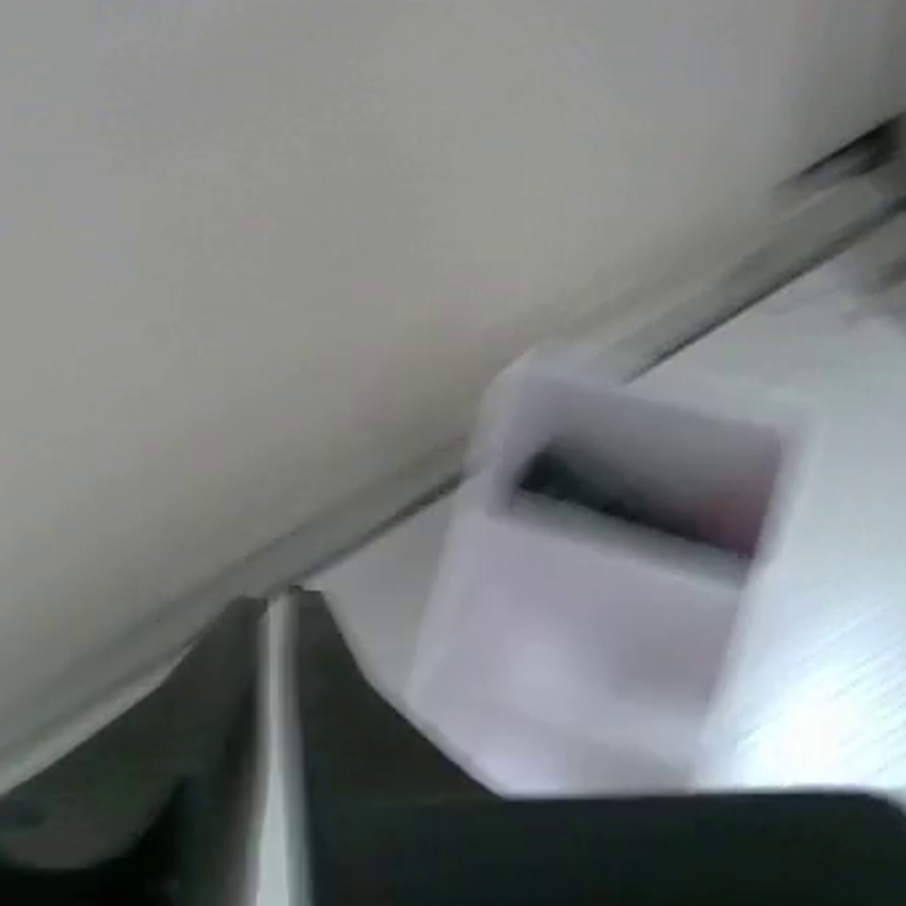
I need the distance from the fingertips to the white two-compartment box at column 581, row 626. Round it. Don't use digits.
Twenty-four centimetres.
